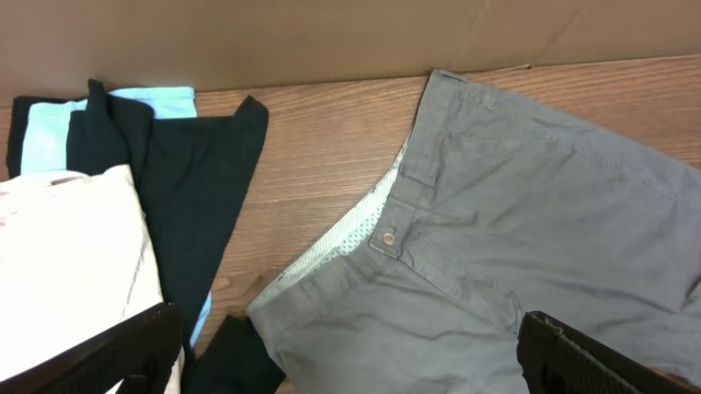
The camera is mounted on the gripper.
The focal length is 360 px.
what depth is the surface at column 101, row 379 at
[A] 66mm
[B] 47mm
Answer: [A]
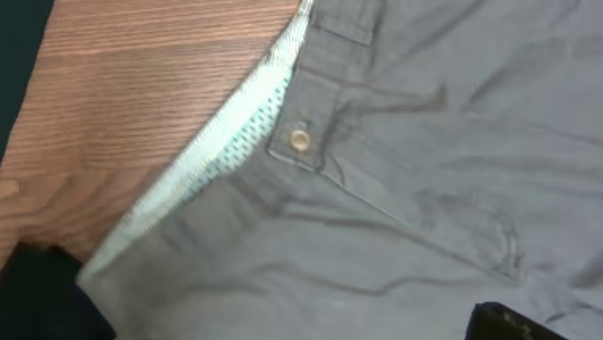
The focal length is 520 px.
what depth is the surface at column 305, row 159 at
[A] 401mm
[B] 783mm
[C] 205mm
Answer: [A]
